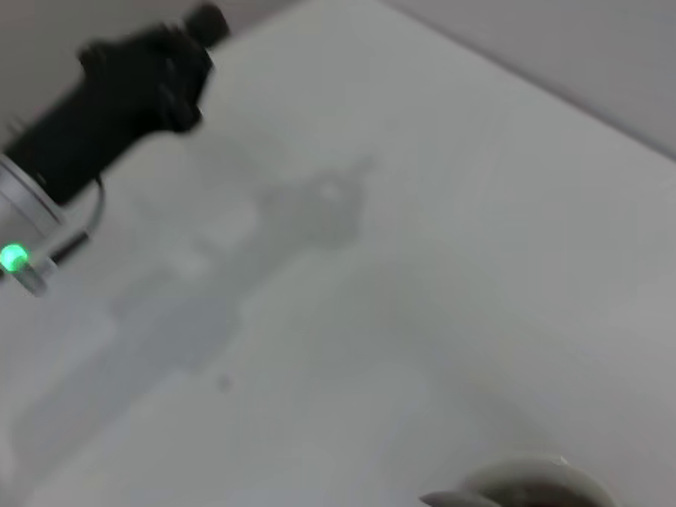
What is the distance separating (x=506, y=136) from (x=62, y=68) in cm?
81.8

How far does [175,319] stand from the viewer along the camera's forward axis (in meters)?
0.575

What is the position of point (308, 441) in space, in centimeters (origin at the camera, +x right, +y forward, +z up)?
(-1.6, 49.0, -10.3)

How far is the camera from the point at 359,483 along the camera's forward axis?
46.6 cm

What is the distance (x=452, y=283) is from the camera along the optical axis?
0.542 m

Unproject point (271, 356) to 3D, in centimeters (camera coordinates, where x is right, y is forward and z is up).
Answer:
(-4.0, 53.6, -6.1)

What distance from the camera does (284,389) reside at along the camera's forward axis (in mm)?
517

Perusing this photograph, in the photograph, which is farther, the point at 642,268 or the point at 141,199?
the point at 141,199

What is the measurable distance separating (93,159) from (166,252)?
153 mm

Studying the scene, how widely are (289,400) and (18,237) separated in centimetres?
17.0

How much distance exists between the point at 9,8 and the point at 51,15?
56 millimetres

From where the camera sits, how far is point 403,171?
2.037 feet

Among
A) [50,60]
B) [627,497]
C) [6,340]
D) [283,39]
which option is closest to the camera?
[627,497]

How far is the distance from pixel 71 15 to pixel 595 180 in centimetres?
87.9

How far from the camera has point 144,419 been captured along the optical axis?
526 mm

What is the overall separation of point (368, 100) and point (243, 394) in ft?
0.873

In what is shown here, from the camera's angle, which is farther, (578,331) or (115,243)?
(115,243)

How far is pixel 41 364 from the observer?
576 mm

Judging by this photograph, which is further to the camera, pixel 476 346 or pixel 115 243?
pixel 115 243

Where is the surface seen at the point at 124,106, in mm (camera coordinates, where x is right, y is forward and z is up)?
(-112, 478, 77)

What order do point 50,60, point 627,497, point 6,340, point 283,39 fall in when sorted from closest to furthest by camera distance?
point 627,497, point 6,340, point 283,39, point 50,60

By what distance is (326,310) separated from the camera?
0.551m

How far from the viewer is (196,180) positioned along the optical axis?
0.667 metres
